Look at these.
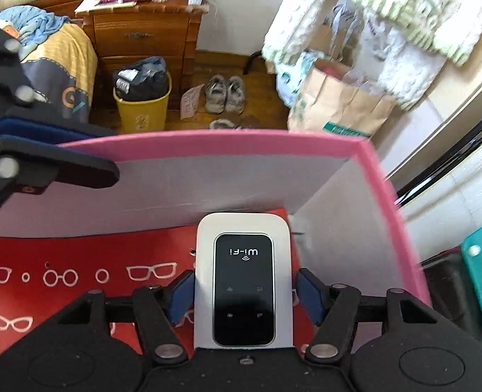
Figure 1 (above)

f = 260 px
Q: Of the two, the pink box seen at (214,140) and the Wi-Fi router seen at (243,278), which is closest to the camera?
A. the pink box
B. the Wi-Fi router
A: A
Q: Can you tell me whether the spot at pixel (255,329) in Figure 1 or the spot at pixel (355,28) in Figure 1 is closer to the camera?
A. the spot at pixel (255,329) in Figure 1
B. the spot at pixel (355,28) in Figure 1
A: A
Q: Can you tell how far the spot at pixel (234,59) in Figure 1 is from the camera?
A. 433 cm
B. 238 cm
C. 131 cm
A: C
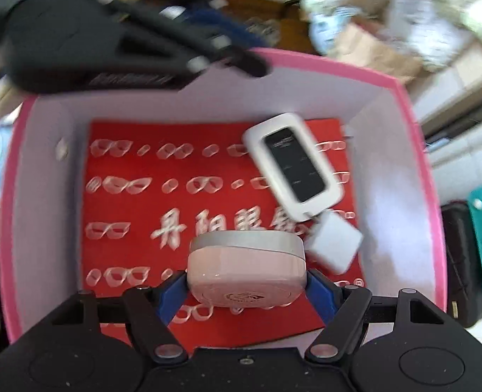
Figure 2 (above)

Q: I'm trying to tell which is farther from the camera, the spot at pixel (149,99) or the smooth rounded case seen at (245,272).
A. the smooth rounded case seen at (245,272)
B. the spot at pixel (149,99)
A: B
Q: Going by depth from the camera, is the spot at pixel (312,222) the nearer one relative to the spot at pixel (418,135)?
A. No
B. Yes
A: A
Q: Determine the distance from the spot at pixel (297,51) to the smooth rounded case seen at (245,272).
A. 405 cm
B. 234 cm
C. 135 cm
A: C
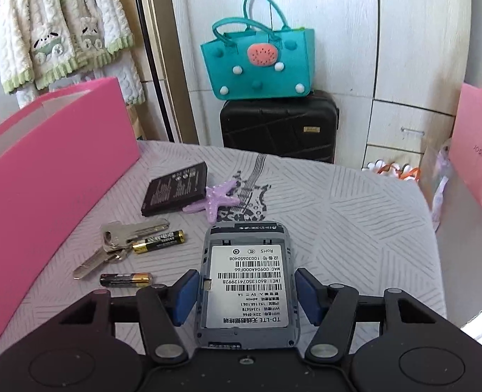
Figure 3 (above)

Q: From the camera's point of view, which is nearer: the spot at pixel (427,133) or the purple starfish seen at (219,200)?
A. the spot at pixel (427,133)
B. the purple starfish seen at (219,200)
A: B
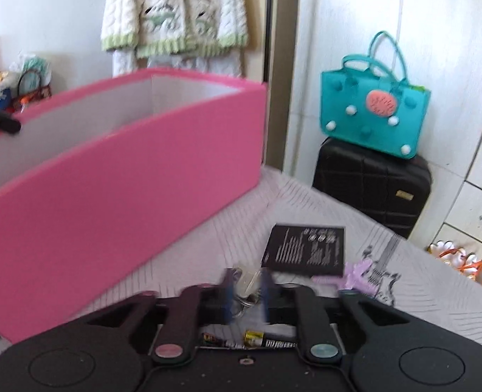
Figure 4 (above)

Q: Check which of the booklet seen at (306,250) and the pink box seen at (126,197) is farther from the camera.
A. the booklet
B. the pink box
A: A
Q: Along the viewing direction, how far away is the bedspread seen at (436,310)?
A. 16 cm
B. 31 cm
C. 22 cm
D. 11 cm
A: A
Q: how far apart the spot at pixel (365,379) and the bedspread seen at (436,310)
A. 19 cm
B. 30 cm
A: A
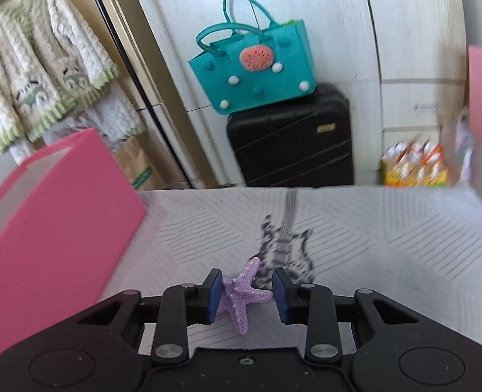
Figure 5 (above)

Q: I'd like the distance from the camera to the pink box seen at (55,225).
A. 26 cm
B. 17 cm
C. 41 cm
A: B
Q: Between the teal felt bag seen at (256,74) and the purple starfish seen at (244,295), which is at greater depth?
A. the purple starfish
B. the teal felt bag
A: B
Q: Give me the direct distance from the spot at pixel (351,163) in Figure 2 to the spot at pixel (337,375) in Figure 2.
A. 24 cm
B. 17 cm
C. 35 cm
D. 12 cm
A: A
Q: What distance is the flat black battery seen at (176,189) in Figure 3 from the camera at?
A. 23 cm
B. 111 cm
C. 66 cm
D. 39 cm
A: A
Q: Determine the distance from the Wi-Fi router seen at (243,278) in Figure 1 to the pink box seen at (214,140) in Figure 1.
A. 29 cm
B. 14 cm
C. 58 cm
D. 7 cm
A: D
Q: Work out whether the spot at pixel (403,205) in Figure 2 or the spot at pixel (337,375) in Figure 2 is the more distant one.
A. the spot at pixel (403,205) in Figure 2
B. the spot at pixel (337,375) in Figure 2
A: A
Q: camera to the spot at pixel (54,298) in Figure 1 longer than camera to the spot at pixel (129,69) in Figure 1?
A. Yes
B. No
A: B
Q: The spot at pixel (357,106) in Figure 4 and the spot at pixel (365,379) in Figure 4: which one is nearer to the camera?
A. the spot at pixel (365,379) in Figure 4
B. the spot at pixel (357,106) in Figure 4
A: A
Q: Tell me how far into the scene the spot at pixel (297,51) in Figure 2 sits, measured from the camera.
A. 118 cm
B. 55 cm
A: A
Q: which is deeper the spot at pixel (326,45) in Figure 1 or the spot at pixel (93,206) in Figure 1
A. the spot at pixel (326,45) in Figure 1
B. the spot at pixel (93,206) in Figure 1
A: A
